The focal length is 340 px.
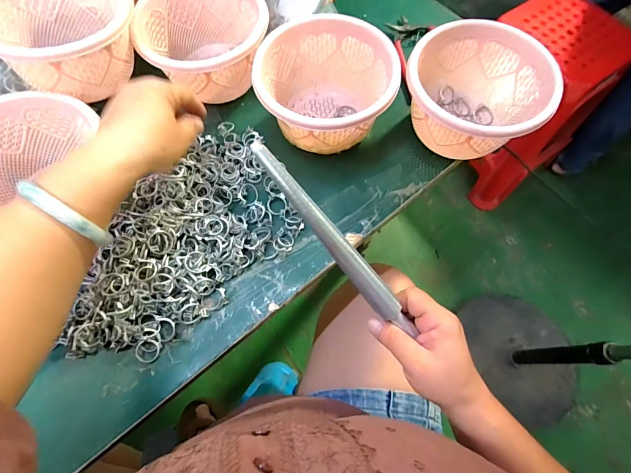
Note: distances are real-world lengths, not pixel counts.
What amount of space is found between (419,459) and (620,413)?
45.14 inches

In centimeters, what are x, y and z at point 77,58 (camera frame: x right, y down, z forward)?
(-22.9, -17.2, 32.9)

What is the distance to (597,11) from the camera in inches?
33.18

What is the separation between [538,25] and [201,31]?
33.11 inches

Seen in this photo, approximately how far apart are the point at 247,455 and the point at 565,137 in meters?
1.253

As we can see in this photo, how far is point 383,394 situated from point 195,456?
28.3cm

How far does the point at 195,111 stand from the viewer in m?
0.336

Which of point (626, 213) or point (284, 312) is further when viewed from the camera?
point (626, 213)

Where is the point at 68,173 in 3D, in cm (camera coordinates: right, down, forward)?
(-17.0, -4.4, 23.6)

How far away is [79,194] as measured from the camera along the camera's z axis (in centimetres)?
23.6

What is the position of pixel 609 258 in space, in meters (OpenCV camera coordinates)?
(0.872, 0.066, 1.014)

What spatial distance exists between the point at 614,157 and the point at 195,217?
1.553 m

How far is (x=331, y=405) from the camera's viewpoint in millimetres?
336

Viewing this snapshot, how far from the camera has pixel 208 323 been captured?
342 millimetres

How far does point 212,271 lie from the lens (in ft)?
1.164

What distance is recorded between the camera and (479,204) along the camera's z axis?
1.178 meters

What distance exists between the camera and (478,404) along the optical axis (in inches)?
11.03

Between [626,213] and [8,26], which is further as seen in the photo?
[626,213]

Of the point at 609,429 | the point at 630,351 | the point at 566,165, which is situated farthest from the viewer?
the point at 566,165

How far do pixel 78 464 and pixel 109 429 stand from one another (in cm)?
3.4

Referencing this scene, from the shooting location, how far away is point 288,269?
0.363m

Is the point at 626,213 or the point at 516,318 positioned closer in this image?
the point at 516,318

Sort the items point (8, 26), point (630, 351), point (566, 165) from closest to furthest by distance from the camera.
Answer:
point (8, 26) < point (630, 351) < point (566, 165)
